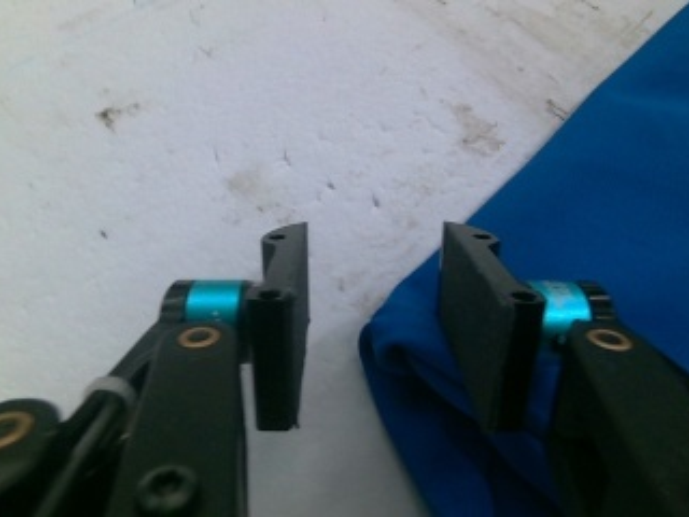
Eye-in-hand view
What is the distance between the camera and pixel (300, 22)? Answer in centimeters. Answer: Roughly 17.3 centimeters
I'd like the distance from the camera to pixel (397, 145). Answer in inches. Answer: Roughly 5.8 inches
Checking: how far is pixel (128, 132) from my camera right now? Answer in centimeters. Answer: Roughly 14.3 centimeters
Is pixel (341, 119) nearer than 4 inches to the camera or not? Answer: Nope
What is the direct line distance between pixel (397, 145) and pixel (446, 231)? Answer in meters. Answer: Roughly 0.055 meters
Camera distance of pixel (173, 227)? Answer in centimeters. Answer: Roughly 12.8 centimeters
